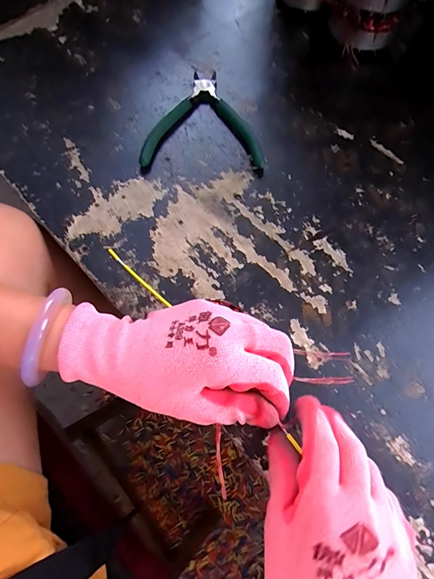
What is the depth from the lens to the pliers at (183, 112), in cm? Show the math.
Edges: (138, 158), (264, 158)
Actual span parallel to the image plane ≈ 14.3 cm
Span in the image = 264 - 138 = 126 px
Focal length ≈ 340 px
Depth = focal length * actual span / span in the image = 340 * 14.3 / 126 = 38.6 cm
